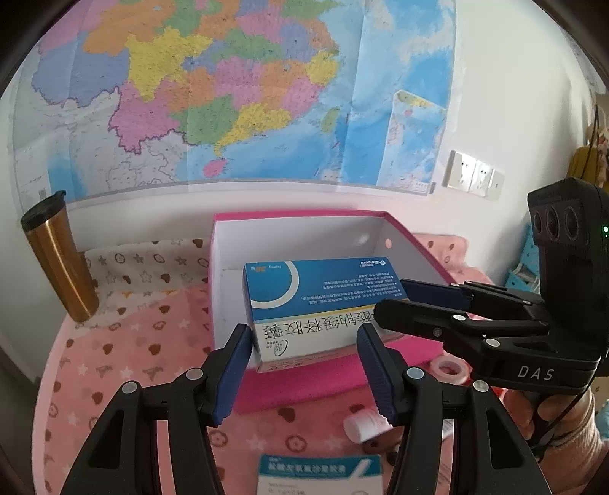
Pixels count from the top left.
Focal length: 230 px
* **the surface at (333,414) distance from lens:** 22.2 cm
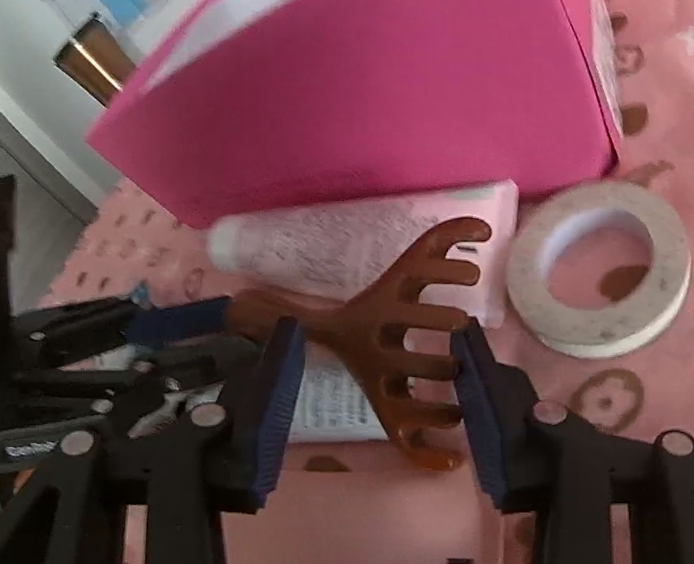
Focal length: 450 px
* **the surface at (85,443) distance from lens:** 7.0 cm
